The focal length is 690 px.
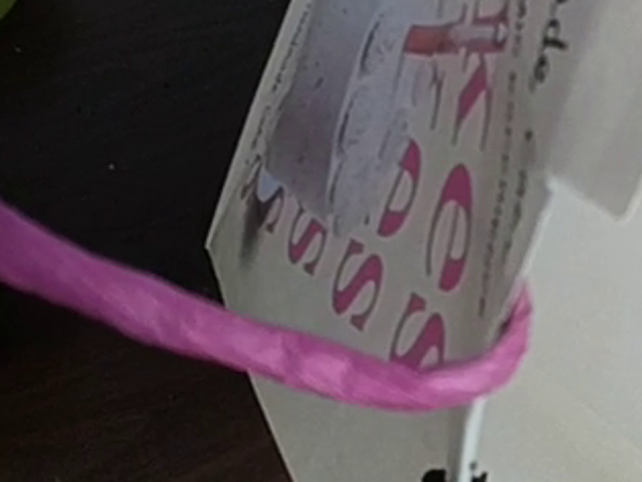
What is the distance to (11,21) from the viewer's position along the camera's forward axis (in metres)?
0.410

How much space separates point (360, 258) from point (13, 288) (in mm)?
289

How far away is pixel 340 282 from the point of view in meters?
0.142

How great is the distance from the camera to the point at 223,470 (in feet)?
1.090

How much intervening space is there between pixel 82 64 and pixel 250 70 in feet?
0.351

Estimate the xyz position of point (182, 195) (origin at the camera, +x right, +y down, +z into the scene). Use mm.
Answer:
(-76, -24, 375)

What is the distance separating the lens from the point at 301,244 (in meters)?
0.165

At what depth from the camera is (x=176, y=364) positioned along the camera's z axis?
1.140 feet

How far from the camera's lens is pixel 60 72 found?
39.8 centimetres

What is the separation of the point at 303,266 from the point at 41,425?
0.807 feet

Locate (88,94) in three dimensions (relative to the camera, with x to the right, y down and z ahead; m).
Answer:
(-0.142, -0.084, 0.394)

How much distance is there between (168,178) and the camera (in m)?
0.378

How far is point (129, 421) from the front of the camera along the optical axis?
0.339 m

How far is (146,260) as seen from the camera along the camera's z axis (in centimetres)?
36.4

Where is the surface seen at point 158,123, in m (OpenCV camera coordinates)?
(-0.095, -0.066, 0.388)
